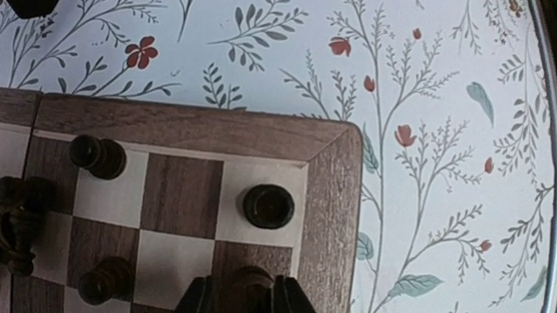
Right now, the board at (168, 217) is 4.5 cm from the gripper tips.
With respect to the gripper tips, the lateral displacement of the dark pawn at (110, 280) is 4.6 cm to the left.
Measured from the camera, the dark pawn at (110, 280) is 10.1 cm away.
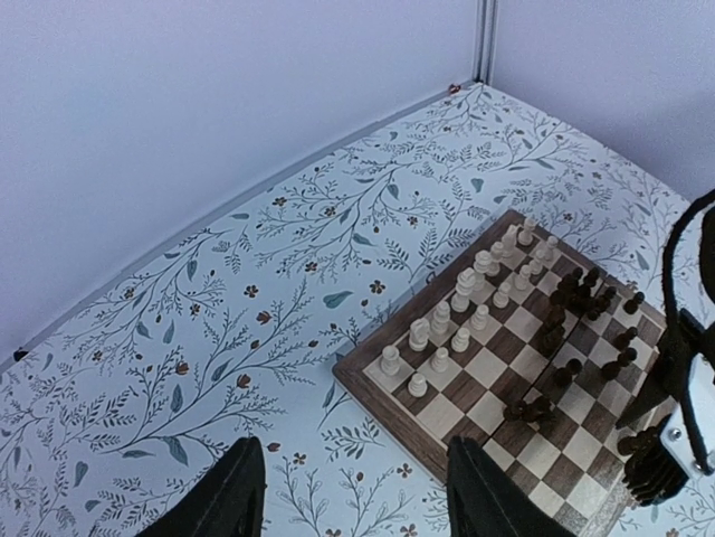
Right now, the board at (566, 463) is 26.5 cm from the gripper tips.
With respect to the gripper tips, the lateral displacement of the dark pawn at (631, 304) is 29.0 cm to the right.
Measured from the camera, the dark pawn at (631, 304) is 32.7 cm away.
